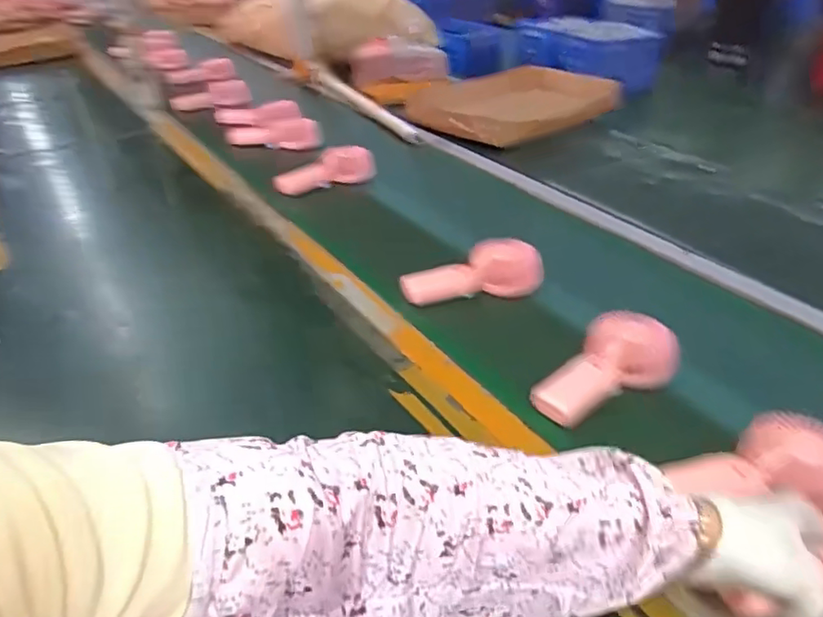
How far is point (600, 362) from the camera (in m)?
0.606
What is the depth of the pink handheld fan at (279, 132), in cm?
127.7
